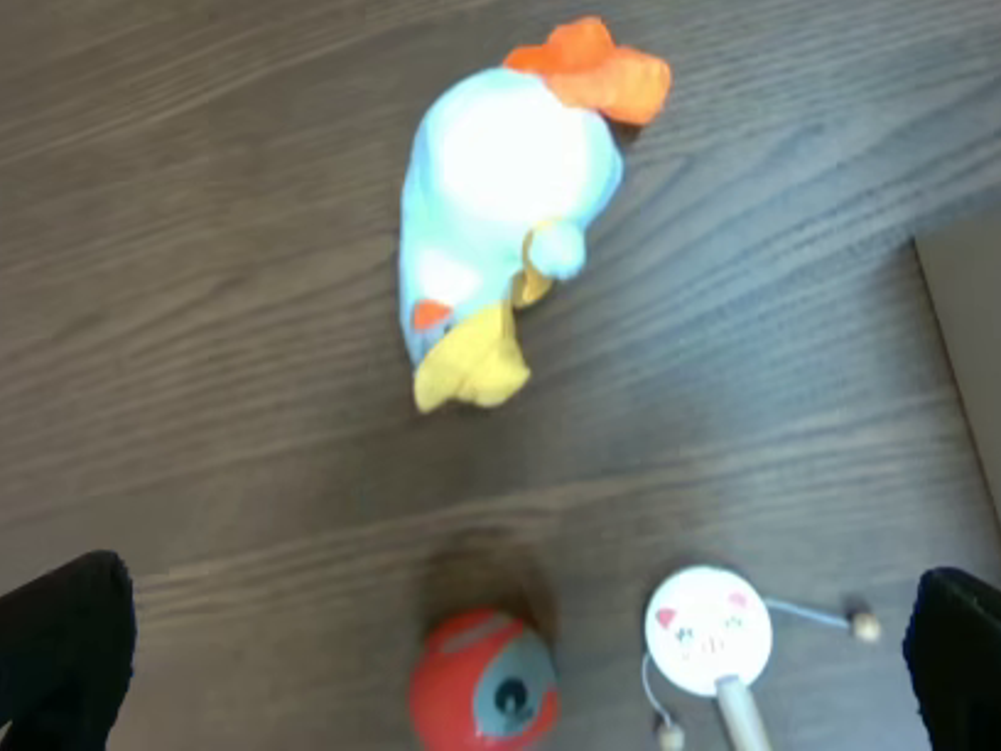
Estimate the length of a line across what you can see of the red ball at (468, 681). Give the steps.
True span ≈ 5.3 cm
Endpoints: (413, 681), (555, 681)
Apparent span = 555 − 413 = 142 px
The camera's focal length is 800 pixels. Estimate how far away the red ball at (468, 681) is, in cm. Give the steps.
Depth = focal length × true span / apparent span = 800 × 5.3 / 142 = 29.9 cm
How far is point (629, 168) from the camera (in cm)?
34.3
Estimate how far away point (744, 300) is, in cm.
33.5
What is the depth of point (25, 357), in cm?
37.5
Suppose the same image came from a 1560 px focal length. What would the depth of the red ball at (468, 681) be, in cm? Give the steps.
Depth = focal length × true span / apparent span = 1560 × 5.3 / 142 = 58.2 cm
